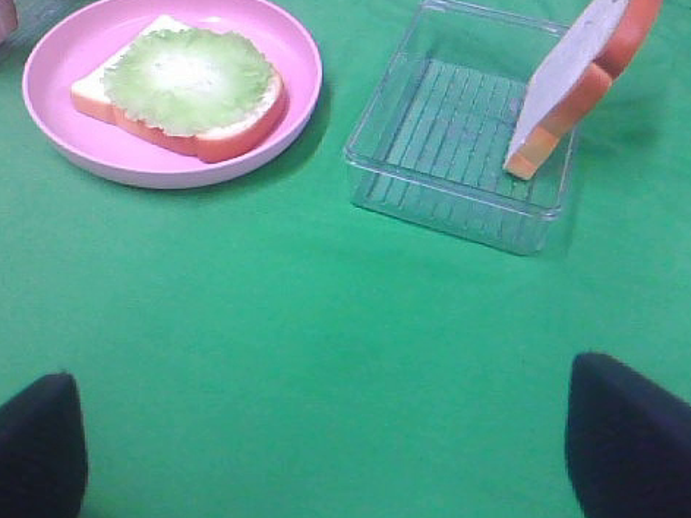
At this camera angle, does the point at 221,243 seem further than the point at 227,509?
Yes

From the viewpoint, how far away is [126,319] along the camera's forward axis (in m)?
0.413

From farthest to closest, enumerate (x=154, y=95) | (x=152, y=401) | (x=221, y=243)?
1. (x=154, y=95)
2. (x=221, y=243)
3. (x=152, y=401)

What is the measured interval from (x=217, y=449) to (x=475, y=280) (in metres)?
0.181

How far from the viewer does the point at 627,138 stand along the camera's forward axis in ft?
1.757

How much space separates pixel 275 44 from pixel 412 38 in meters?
0.105

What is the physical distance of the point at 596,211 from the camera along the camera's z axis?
1.601ft

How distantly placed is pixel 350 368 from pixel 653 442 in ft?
1.017

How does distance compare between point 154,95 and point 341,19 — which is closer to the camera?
point 154,95

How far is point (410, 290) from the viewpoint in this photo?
437 mm

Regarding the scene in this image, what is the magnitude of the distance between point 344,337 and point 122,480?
13.7cm

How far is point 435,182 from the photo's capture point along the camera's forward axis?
44.1cm

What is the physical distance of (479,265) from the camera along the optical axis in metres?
0.453

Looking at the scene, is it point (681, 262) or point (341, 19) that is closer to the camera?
point (681, 262)

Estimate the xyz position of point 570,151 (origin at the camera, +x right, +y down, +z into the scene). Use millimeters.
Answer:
(148, -71, 488)

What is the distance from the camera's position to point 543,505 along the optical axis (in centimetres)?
36.5

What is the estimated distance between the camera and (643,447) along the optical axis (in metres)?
0.100

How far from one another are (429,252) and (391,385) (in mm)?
97

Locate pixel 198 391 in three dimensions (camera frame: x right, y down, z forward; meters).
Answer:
(-0.078, 0.070, 0.388)

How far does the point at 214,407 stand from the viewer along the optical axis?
1.259 ft

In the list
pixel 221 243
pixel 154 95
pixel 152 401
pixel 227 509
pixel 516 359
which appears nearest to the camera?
pixel 227 509

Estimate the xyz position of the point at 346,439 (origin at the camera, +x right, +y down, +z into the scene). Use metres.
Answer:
(0.000, 0.092, 0.378)

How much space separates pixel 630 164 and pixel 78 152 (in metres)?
0.371
